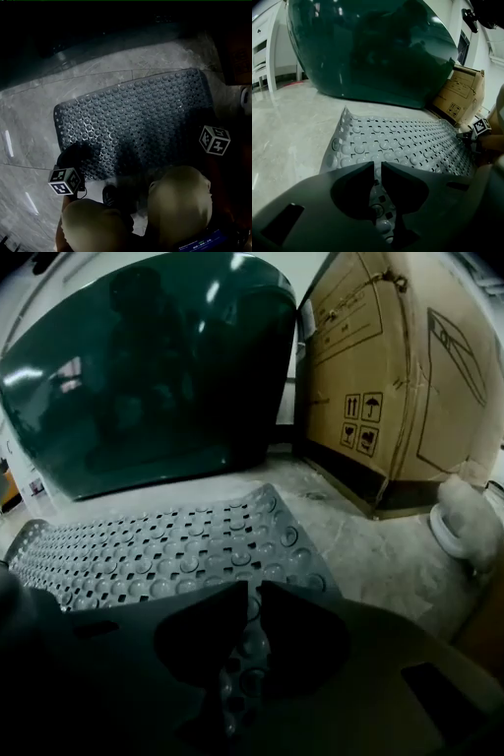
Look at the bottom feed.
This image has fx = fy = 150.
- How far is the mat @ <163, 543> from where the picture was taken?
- Its depth is about 0.167 meters.
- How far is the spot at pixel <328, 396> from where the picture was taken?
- Its depth is about 0.263 meters.
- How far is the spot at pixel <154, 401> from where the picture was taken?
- Its depth is about 0.224 meters.
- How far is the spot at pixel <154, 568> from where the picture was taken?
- Its depth is about 0.138 meters.
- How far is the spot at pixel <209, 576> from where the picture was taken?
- Its depth is about 0.136 meters.
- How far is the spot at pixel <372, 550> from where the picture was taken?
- Its depth is about 0.150 meters.
